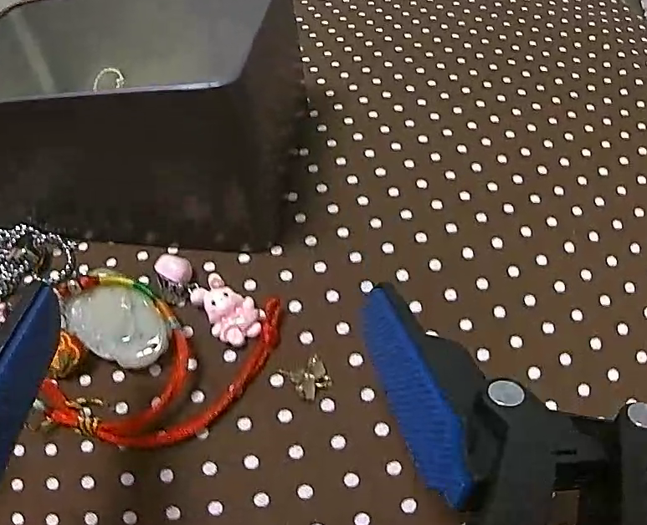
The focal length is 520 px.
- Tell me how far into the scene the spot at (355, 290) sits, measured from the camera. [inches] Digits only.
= 6.6
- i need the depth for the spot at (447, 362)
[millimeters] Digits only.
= 94
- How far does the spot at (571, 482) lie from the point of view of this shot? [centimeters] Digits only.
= 7.5
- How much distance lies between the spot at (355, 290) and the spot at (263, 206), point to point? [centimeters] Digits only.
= 4.0
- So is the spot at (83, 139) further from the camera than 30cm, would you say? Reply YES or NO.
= NO.
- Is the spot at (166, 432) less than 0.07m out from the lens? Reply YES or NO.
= NO.
